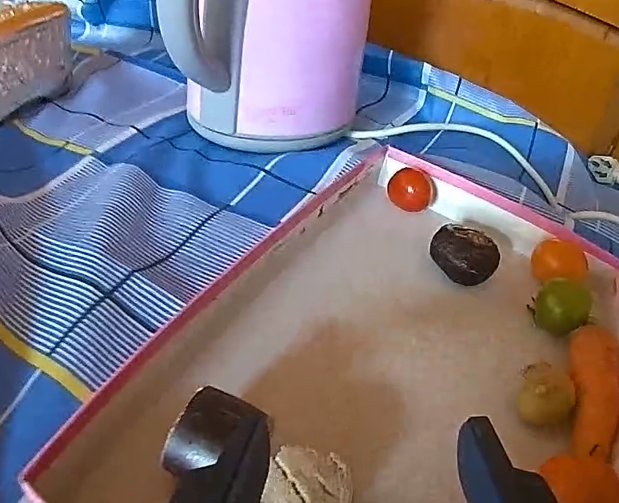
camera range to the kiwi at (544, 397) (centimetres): 19.6
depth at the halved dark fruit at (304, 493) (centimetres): 13.9
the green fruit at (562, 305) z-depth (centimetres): 24.0
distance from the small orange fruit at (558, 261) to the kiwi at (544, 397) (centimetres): 11.0
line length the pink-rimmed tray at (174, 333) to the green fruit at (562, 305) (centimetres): 19.7
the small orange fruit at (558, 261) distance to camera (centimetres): 27.4
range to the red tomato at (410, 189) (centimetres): 31.6
